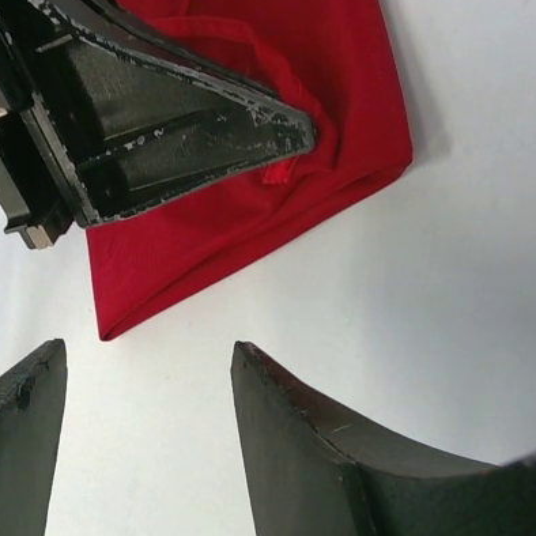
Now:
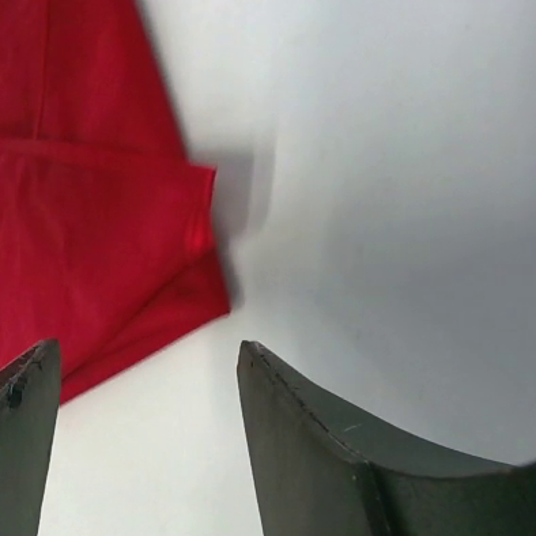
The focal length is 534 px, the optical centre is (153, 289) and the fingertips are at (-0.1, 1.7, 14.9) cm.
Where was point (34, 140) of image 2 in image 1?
[183, 16]
